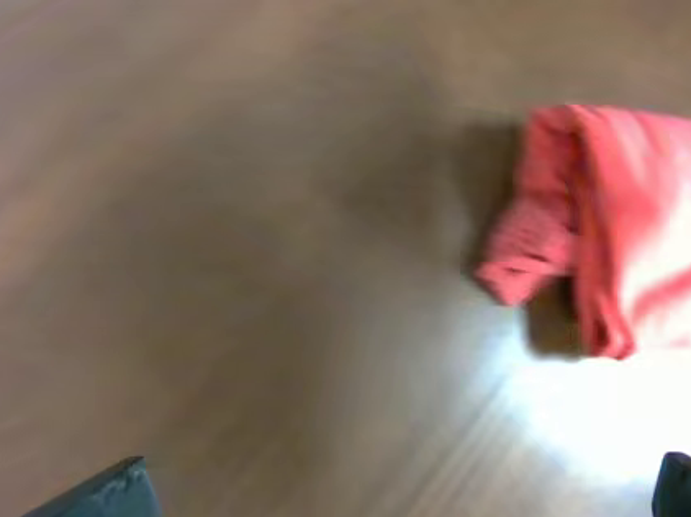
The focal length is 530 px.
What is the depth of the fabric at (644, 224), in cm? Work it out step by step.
Actual size ~ 16.6 cm
Edges: (629, 354), (658, 115)
Size in pixels = sqrt((658 - 629)**2 + (354 - 115)**2) = 241 px
Distance from the camera = focal length * actual size / size in pixels = 530 * 16.6 / 241 = 36.5 cm
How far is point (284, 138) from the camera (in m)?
0.336
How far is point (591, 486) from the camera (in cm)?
36.9
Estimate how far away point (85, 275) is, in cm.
28.3
